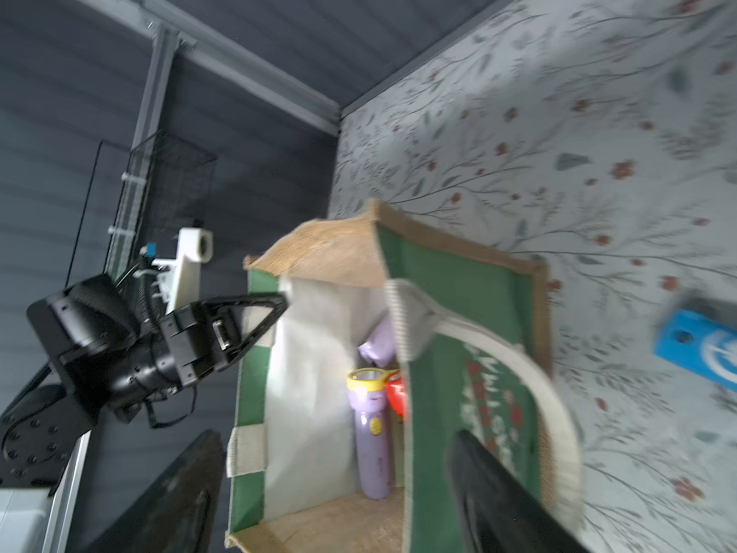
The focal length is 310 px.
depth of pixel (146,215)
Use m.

0.528

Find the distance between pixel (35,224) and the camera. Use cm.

43.2

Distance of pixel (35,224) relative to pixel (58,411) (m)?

0.362

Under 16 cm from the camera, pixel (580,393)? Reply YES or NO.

NO

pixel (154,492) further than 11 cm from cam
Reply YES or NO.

NO

